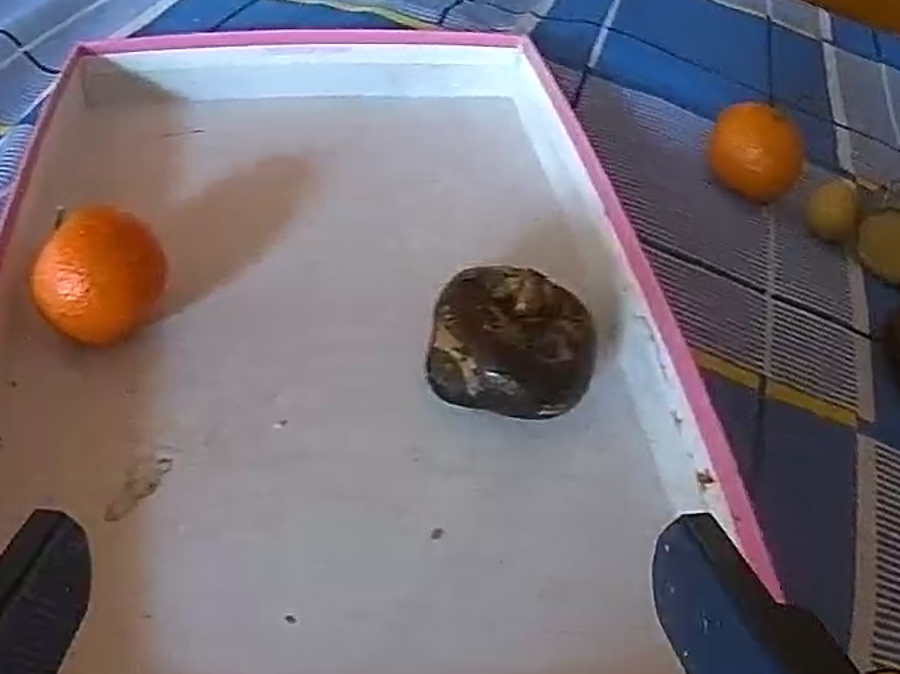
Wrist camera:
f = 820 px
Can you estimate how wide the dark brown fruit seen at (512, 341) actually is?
approximately 4.5 cm
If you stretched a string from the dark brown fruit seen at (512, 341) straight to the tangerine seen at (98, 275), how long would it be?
approximately 11.2 cm
